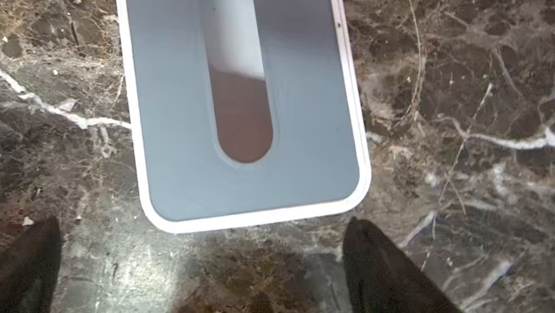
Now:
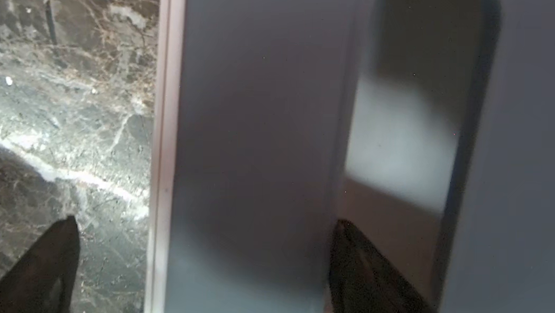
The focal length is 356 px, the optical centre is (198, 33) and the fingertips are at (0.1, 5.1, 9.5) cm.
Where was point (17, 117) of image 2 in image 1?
[62, 92]
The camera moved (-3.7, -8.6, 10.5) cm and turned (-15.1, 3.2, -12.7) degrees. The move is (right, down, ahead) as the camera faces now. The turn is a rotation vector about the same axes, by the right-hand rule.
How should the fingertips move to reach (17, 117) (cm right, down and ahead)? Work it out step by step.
In image 1: (62, 92)
Lens distortion: small
Corrected for the turn = (62, 92) rotated by (15.1, -3.2, 12.7) degrees = (39, -36)
Shift in y = -36 − 117 = -153 px
Pixels from centre = -36 − 33 = -69 px
Depth = (focal length × move down − pixels from centre × move ahead) ÷ shift = (356 × (-8.6) − (-69) × 10.5) ÷ (-153) = (-3061.6 − (-724.5)) ÷ (-153) = -2337.1 ÷ (-153) = 15.3 cm
Right of the camera ≈ -7.8 cm
Down from the camera ≈ 3.3 cm
Offset = (right, down, depth) − fingertips = (-7.8, 3.3, 15.3) − (0.1, 5.1, 9.5) = (-7.9, -1.8, 5.8) cm
Between the fingers? no
